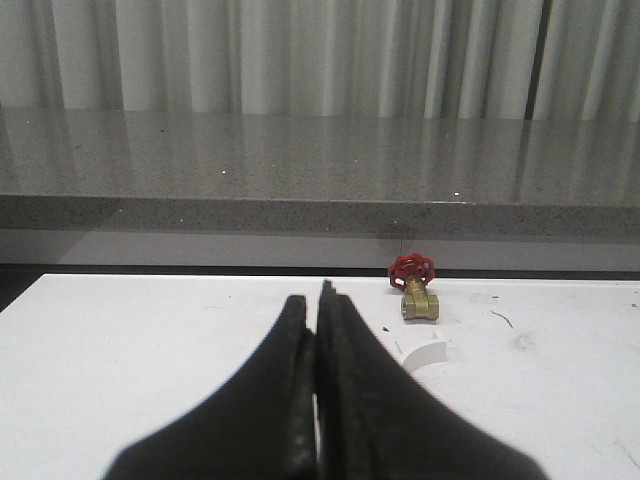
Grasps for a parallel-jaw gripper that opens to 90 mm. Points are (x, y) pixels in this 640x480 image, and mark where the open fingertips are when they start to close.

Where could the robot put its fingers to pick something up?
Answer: [[376, 281], [446, 281]]

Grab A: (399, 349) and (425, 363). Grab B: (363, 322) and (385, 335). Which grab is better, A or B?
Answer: A

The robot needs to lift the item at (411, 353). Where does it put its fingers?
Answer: [[403, 345], [431, 360]]

